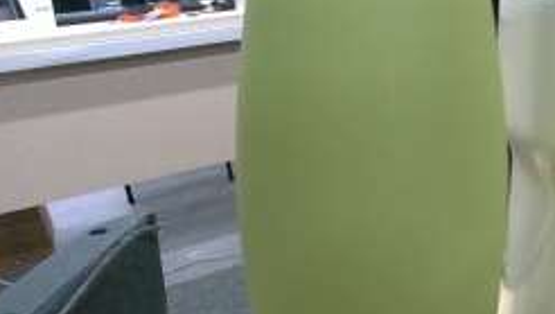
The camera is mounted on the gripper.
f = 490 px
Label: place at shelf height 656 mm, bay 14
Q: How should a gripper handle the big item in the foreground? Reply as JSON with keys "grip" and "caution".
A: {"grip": "hold it gently by its side edges", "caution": "avoid scratching or denting the smooth surface"}
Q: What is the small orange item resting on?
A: The white tabletop
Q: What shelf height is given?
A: 656 mm
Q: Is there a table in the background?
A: Yes, there is a table in the background.
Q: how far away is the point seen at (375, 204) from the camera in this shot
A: 3.6 inches
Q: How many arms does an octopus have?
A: An octopus has eight arms.
